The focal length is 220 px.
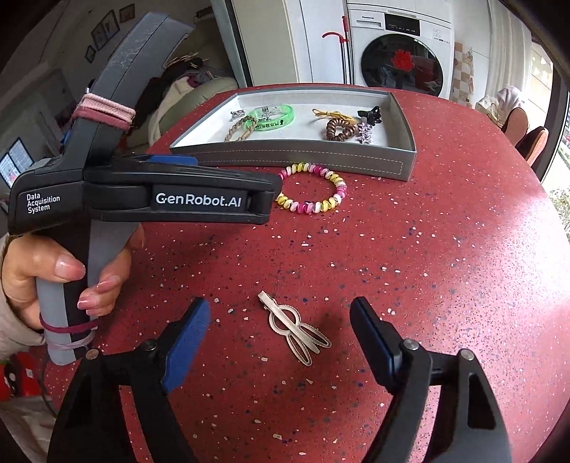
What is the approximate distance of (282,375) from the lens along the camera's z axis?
0.374ft

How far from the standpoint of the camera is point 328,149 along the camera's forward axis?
18.7 cm

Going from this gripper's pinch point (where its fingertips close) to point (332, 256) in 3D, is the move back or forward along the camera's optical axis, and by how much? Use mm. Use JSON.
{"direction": "forward", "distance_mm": 27}

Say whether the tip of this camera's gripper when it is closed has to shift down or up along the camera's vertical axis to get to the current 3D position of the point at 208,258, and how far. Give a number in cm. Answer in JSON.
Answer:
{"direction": "up", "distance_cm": 2.4}

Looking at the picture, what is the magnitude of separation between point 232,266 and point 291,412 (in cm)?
11.2

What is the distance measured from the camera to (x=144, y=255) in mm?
189

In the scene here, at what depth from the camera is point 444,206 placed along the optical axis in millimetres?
162

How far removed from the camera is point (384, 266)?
0.143 meters

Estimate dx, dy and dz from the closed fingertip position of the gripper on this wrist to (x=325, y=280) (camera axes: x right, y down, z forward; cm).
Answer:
(3.1, -1.1, 1.7)

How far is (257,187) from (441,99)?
1.865 feet

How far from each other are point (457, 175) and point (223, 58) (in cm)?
143.7

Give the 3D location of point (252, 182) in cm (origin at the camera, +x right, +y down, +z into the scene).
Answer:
(-1.1, -2.5, 8.5)

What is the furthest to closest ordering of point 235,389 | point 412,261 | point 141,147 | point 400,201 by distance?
1. point 141,147
2. point 400,201
3. point 412,261
4. point 235,389

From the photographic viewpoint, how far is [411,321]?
0.117 metres

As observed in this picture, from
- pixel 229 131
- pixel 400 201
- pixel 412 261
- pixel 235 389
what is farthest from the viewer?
pixel 229 131

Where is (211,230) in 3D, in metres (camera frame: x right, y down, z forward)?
(-0.060, -0.011, 0.191)

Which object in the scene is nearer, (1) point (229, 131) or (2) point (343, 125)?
(2) point (343, 125)

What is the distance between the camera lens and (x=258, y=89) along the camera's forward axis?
0.463 metres

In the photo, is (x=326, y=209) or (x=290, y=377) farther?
(x=326, y=209)

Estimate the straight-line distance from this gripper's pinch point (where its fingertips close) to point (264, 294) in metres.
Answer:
0.013

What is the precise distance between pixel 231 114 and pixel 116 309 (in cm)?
33.7

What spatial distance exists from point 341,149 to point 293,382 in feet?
0.625

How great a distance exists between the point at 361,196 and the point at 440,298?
0.110 meters

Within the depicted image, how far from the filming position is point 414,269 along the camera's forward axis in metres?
0.137

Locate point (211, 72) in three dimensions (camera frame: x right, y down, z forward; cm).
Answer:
(-39.0, -99.1, 94.3)

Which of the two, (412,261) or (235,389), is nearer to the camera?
(235,389)

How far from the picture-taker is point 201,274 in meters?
0.166
